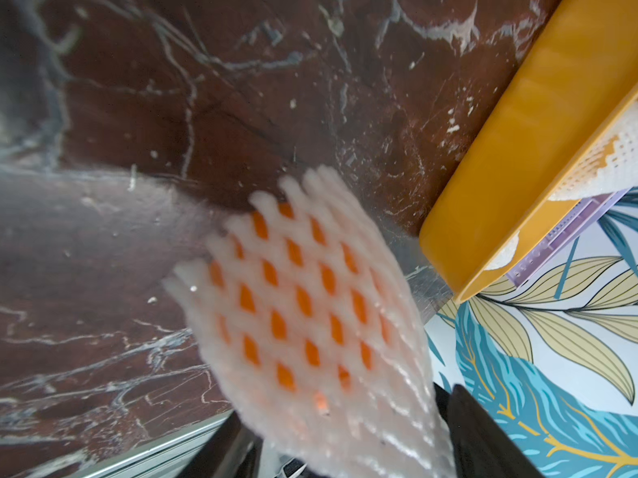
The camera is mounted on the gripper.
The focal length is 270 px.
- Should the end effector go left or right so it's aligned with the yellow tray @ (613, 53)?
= right
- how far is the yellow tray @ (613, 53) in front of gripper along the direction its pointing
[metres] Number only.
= 0.095
